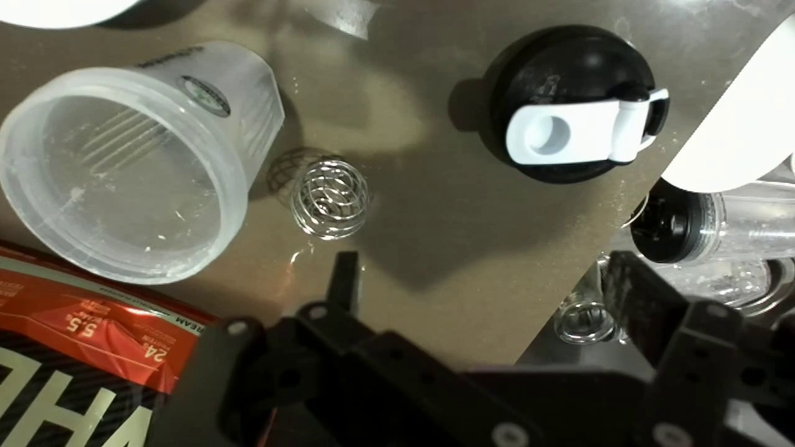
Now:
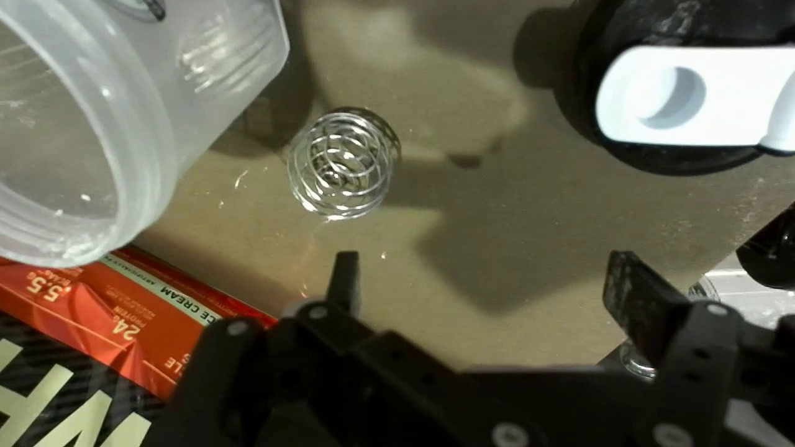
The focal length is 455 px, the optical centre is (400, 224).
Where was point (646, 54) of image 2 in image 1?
[532, 110]
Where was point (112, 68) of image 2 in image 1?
[217, 149]
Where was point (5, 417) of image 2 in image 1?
[70, 432]
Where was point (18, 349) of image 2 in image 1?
[70, 377]
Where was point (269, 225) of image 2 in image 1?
[266, 254]
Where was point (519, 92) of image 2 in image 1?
[455, 135]
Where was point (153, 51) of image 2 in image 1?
[228, 135]
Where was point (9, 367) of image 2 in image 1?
[65, 393]
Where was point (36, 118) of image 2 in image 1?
[117, 184]
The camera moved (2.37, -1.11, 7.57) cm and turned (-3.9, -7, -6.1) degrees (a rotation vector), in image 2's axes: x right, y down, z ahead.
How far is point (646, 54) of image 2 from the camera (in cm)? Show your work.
Match in image 1: (532, 110)
Lens distortion: small
With the camera's turn undone = (532, 110) rotated by (3.9, 7, 6.1) degrees = (612, 89)
Parallax in y = 89 - 54 = 35 px
Pixels from centre = 89 - 224 = -135 px
Depth = (focal length * move down - pixels from centre * move ahead) / parallax = (455 * (-1.11) - (-135) * 7.57) / 35 = (-505.05 - (-1021.95)) / 35 = 516.9 / 35 = 14.8 cm
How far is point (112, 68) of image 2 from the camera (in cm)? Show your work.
Match in image 1: (217, 149)
Lens distortion: small
With the camera's turn undone = (217, 149) rotated by (3.9, 7, 6.1) degrees = (287, 105)
Parallax in x = 287 - 112 = 175 px
Pixels from centre = 287 - 400 = -113 px
Depth = (focal length * move right - pixels from centre * move ahead) / parallax = (455 * 2.37 - (-113) * 7.57) / 175 = (1078.35 - (-855.41)) / 175 = 1933.76 / 175 = 11.1 cm
